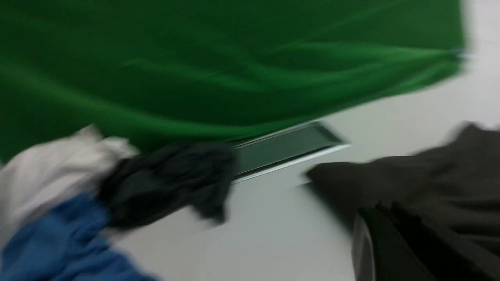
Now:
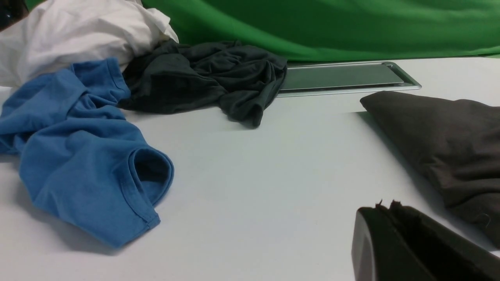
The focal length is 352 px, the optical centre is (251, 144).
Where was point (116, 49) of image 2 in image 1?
[86, 182]
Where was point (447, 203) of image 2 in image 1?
hidden
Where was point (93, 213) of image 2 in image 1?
out of view
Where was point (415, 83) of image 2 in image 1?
[345, 141]
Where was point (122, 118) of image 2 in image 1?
[108, 246]
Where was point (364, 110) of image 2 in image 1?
[305, 180]
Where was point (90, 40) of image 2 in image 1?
[63, 182]
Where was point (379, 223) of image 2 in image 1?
on the gripper
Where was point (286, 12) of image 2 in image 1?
[224, 107]
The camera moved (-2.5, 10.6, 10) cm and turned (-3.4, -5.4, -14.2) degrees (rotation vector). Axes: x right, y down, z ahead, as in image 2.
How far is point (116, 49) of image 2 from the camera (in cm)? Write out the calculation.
Match in image 1: (86, 182)
Lens distortion: small
Without the rotation = (86, 182) rotated by (3.4, 5.4, 14.2) degrees = (123, 124)
Disparity in y = 124 - 49 = 75 px
Pixels from centre = 124 - 144 = -20 px
Depth = (focal length * move down - pixels from centre * move ahead) / disparity = (352 * 10.6 - (-20) * 10) / 75 = (3731.2 - (-200)) / 75 = 3931.2 / 75 = 52.4 cm
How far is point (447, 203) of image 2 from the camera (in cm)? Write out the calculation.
Match in image 1: hidden, so can't triangulate
Depth by eye ~ 32.9 cm
